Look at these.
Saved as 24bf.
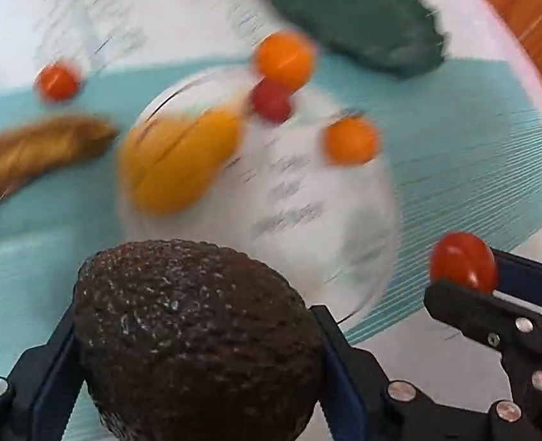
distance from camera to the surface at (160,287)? Roughly 8.2 centimetres.
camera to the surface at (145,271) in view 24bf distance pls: 8.6 centimetres.
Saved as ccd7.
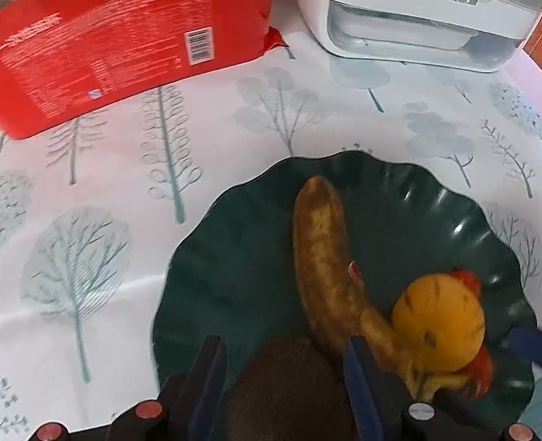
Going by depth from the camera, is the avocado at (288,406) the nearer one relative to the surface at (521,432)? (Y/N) N
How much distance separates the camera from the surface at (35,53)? The surface at (35,53) sits about 19.4 centimetres away.
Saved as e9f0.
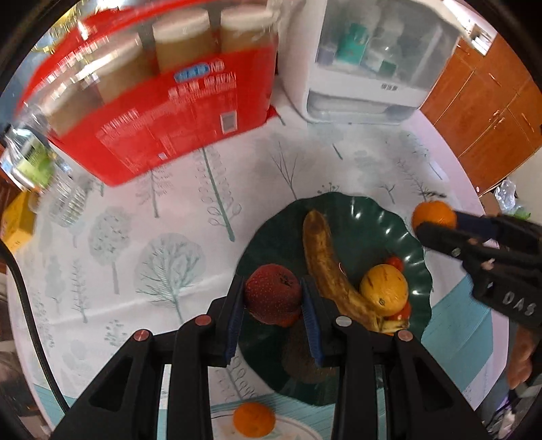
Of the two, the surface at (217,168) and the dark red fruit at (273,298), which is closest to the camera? The dark red fruit at (273,298) is closest.
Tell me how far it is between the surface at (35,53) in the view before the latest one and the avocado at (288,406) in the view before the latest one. My estimate is 28.9 centimetres.
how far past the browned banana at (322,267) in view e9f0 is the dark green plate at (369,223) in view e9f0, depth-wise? 3.9 centimetres, approximately.
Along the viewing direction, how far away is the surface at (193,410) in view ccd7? Roughly 7.6 centimetres.
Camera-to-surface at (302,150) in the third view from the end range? Roughly 28.3 centimetres.
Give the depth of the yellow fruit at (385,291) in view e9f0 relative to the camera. The yellow fruit at (385,291) in view e9f0 sits about 17.0 centimetres away.
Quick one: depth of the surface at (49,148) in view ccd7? Looks like 26.7 centimetres.
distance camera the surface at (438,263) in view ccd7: It's about 21.1 centimetres away.
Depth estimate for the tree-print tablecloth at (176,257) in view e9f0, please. The tree-print tablecloth at (176,257) in view e9f0 sits about 22.6 centimetres away.
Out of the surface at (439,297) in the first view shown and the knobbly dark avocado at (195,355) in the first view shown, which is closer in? The knobbly dark avocado at (195,355) in the first view shown, it seems.
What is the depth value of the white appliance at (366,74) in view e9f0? The white appliance at (366,74) in view e9f0 sits about 19.7 centimetres away.
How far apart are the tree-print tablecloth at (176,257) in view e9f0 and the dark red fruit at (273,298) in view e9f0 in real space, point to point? Close to 16.8 centimetres.
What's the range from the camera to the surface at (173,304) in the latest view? Roughly 20.8 centimetres from the viewpoint.
